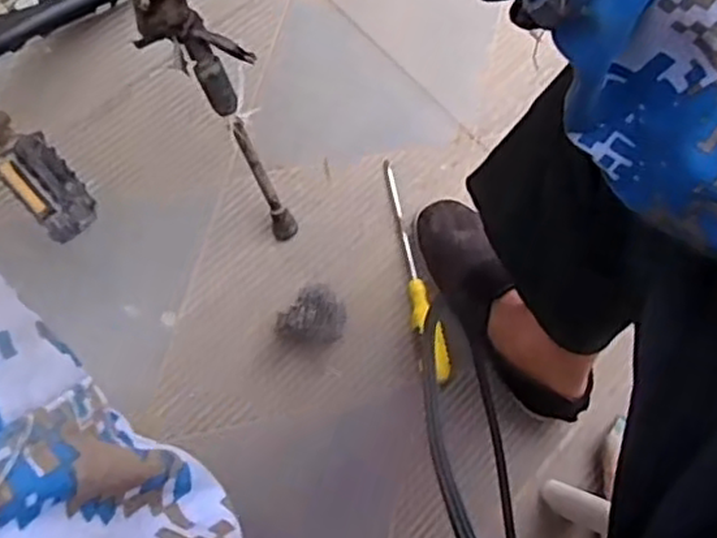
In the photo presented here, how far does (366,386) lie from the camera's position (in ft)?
2.540

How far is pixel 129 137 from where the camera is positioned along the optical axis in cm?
81.6

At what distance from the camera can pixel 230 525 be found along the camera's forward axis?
0.684 feet

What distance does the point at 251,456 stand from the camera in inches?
28.12

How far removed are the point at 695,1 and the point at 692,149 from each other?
58 millimetres

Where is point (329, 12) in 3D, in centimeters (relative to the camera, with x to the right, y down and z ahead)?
(-3.4, -30.3, 89.6)

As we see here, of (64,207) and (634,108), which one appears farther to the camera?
(64,207)

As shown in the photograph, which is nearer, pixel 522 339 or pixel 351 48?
pixel 522 339

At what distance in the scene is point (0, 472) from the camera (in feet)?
0.490

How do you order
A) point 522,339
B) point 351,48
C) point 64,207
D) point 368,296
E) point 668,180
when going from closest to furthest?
point 668,180, point 64,207, point 522,339, point 368,296, point 351,48

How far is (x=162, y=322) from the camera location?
75.1 cm

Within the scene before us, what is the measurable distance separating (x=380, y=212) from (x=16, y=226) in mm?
370

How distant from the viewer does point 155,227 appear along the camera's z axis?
2.598 feet

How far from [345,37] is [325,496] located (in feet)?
1.696

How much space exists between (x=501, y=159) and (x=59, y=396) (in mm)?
516

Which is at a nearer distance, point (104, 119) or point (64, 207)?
point (64, 207)

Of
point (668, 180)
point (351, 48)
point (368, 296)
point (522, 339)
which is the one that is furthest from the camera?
point (351, 48)

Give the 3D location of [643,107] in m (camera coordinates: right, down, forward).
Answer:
(0.114, -0.065, 0.306)

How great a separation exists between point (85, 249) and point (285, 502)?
31.5 cm

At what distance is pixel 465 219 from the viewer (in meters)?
0.813

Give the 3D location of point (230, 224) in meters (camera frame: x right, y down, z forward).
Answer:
(-0.137, -0.047, 0.813)

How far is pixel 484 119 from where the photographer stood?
35.06 inches

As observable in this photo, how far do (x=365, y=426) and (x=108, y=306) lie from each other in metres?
0.278
